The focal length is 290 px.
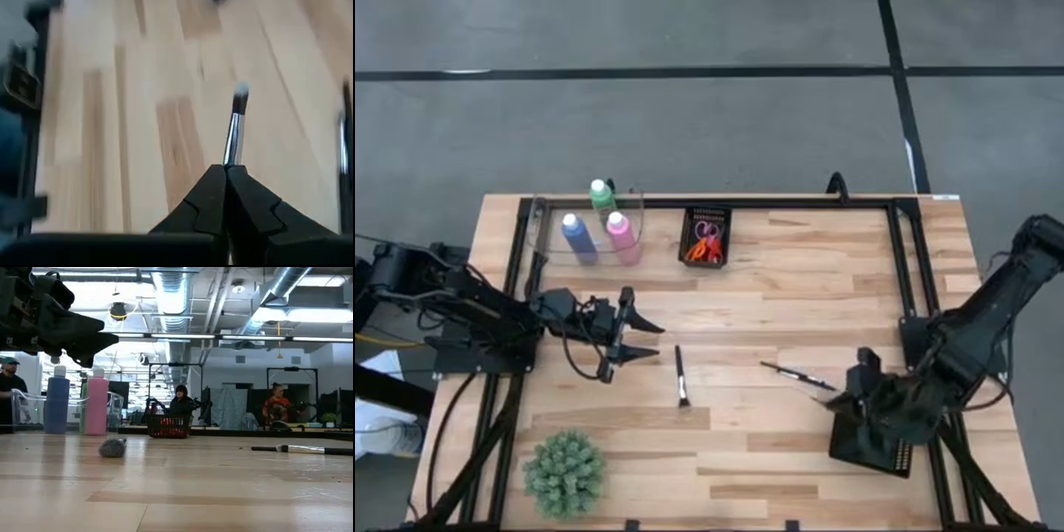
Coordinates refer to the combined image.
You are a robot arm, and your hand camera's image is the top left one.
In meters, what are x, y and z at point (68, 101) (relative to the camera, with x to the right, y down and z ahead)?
(-0.127, -0.037, 0.346)

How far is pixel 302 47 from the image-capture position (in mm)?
283

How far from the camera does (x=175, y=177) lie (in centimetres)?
26.8

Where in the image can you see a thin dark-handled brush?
[235, 126]

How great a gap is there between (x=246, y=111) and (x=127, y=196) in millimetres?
140

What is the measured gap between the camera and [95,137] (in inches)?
12.37

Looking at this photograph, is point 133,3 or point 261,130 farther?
point 133,3

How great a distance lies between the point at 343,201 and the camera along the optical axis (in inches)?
8.49

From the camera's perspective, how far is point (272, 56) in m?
0.290

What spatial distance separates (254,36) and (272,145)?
5.12 inches

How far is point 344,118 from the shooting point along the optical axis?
0.242m

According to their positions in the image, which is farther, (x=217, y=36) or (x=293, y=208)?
(x=217, y=36)

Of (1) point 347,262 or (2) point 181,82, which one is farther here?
(2) point 181,82

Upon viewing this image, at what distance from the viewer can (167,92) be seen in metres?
0.310

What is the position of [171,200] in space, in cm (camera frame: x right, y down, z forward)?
(-0.4, 6.1, 26.0)

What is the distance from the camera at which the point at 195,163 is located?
0.267 meters

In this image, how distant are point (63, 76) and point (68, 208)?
0.167 metres

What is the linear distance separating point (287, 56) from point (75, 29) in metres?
0.283
